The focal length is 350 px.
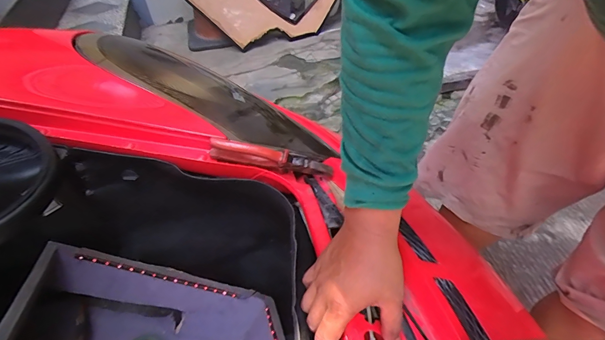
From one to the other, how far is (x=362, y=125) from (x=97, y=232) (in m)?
0.504

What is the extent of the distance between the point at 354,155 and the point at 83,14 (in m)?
1.724

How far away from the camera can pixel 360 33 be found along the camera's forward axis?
0.312 metres

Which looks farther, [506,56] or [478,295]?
[478,295]

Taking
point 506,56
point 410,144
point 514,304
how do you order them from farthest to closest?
1. point 514,304
2. point 506,56
3. point 410,144

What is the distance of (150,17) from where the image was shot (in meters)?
1.863

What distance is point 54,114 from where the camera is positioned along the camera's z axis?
0.525m

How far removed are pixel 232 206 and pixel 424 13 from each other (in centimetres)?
45.1

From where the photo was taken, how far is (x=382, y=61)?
31.6 centimetres

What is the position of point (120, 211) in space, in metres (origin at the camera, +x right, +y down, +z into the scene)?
(-0.318, 0.073, 0.604)

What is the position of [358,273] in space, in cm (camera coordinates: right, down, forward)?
(6.1, 11.2, 37.7)

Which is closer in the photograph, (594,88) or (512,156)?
(594,88)

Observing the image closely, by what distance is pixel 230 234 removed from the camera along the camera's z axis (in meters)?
0.673

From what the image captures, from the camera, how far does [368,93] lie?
0.334 meters

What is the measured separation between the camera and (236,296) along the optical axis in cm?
68.3

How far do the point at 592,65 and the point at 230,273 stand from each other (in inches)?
26.38

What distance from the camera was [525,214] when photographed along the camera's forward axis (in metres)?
0.594

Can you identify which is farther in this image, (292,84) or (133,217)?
(292,84)

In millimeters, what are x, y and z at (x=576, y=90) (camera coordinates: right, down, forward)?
(333, -96, 421)

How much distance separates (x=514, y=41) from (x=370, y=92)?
312mm

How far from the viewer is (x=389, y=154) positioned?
350 millimetres

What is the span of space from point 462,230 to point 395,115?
505 mm

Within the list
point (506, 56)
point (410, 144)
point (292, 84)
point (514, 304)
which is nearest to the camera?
point (410, 144)
